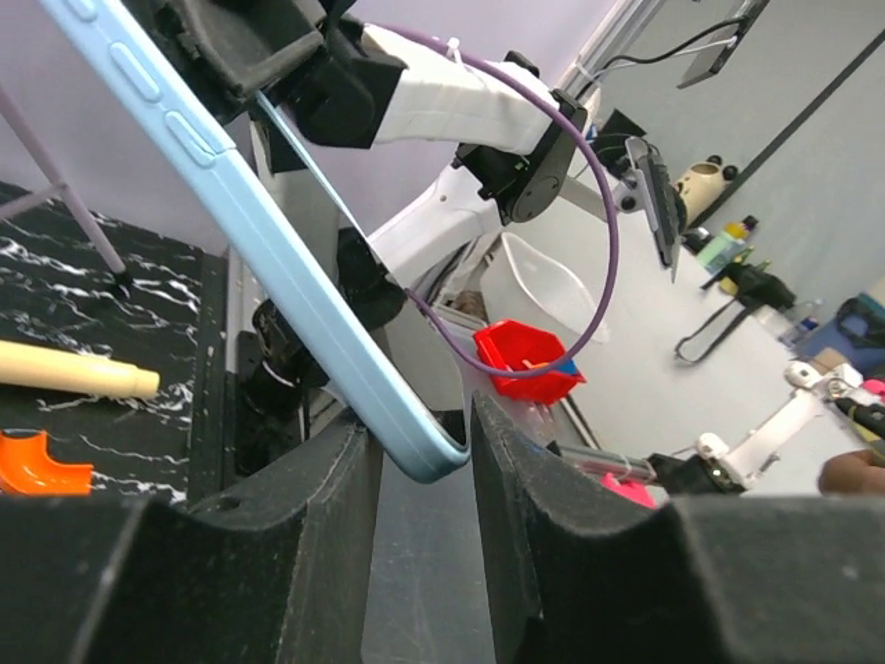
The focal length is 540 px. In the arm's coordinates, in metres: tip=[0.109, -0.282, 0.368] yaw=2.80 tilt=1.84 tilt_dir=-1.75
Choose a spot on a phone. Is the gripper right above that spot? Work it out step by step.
Phone: pixel (256, 228)
Where the gripper would land: below the picture
Offset right in the picture ~ -0.057 m
Offset up in the picture ~ -0.020 m, ignoring height (the point only appears above the landing spot because of the viewpoint)
Picture right, in the arm's axes = (cos(yaw), sin(yaw)) = (cos(2.80), sin(2.80)) = (-0.942, 0.335)
Picture up, in the arm's axes = (-sin(yaw), cos(yaw)) = (-0.335, -0.942)
Move = offset right * picture right + offset up * picture up = -0.057 * (-0.942, 0.335) + (-0.020) * (-0.335, -0.942) = (0.060, 0.000) m
New position = tip + move = (0.109, -0.282) + (0.060, 0.000) = (0.169, -0.282) m
Length of the move = sqrt(0.060**2 + 0.000**2) = 0.060 m
Lined up (within 0.02 m)? 0.060 >= 0.02, so no
